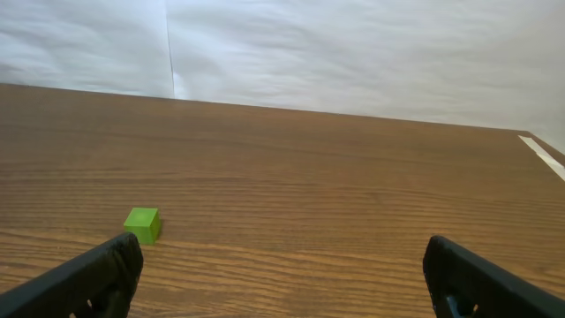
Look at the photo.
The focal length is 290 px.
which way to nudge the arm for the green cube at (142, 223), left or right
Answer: left
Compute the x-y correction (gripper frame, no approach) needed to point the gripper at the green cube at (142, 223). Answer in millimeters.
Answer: left: 146 and down: 124
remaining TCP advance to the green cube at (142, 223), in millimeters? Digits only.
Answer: 156
